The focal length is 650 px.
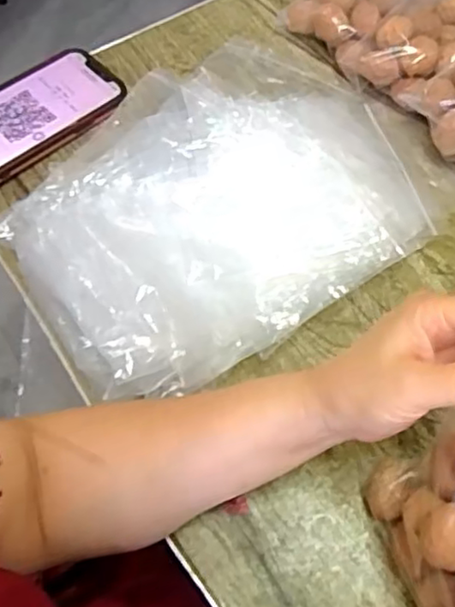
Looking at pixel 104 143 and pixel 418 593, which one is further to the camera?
pixel 104 143

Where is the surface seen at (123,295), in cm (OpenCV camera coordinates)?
(-6.5, -0.7, 42.9)

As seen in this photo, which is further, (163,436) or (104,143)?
(104,143)

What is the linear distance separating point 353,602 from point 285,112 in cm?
35.6

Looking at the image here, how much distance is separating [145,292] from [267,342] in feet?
0.296

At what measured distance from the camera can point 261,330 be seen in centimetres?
45.0

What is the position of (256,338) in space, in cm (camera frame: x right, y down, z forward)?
(2.1, 2.2, 44.9)

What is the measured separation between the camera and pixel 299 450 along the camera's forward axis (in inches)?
14.78

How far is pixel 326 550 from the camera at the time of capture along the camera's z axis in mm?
423

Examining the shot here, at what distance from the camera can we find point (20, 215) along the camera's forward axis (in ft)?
1.584

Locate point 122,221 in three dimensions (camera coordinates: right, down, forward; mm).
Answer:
(-74, -61, 475)

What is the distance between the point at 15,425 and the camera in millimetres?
404

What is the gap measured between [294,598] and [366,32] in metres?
0.447

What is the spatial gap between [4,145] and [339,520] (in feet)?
1.248

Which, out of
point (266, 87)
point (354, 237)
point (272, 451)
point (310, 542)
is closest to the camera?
point (272, 451)

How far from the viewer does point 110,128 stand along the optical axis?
514mm

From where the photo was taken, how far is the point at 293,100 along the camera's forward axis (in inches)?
20.88

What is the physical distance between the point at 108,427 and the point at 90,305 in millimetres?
88

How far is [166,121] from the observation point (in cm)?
50.9

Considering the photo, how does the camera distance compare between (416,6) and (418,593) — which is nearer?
(418,593)

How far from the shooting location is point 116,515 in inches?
15.27

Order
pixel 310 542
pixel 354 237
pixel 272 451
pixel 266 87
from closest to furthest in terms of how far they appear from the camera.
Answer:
pixel 272 451 < pixel 310 542 < pixel 354 237 < pixel 266 87

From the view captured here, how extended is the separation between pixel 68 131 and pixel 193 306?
0.204 meters
